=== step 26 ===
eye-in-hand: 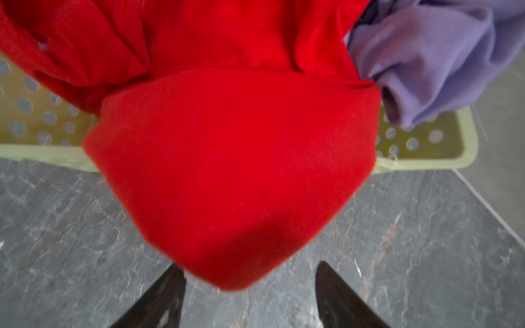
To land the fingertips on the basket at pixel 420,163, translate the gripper 0.10 meters to the right, 0.04 meters up and 0.03 meters forward.
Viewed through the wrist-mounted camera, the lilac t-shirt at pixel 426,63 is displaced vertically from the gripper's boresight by 0.09 meters up.
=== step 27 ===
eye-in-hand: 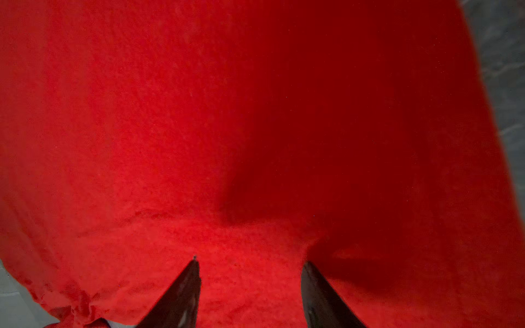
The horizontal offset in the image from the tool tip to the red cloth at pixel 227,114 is 0.01 meters to the left.
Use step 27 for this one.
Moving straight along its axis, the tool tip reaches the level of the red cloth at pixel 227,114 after 0.03 meters.
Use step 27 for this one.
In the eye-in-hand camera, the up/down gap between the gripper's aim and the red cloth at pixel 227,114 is 0.07 meters up.
